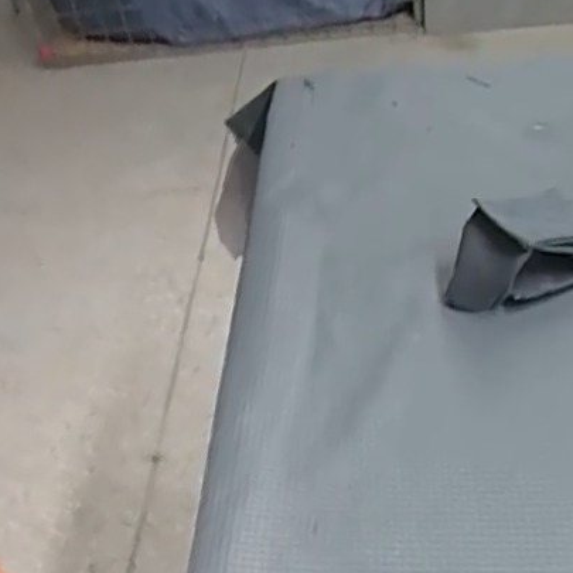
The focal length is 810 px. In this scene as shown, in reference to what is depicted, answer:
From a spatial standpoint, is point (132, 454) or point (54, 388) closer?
point (132, 454)

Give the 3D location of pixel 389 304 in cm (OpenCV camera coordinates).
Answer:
(5.4, 1.0, 42.2)

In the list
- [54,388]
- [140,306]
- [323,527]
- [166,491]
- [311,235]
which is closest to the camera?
[323,527]

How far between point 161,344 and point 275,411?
1.36 metres

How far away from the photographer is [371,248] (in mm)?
461

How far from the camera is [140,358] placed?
1.70m

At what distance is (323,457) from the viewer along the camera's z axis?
0.35 metres

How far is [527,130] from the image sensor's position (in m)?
0.53

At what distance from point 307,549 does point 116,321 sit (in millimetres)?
1641

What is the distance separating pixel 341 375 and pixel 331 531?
0.09 metres

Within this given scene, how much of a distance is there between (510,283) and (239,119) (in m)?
0.36

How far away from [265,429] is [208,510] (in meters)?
0.05

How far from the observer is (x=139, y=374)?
1.66 metres

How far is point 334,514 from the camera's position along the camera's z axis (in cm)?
32.4

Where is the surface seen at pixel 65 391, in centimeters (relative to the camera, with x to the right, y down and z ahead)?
(-46.3, 22.2, 173.8)

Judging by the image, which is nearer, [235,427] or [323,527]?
[323,527]

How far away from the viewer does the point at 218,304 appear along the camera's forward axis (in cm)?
186.8

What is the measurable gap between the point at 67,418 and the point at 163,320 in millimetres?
432

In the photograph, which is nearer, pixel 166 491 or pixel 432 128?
pixel 432 128

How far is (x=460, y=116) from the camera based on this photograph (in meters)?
0.55

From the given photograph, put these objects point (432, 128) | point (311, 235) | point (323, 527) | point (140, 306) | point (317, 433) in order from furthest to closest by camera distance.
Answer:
point (140, 306), point (432, 128), point (311, 235), point (317, 433), point (323, 527)

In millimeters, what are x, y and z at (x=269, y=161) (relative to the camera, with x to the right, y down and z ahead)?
(-11, -86, 567)

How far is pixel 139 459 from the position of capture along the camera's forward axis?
150.8cm
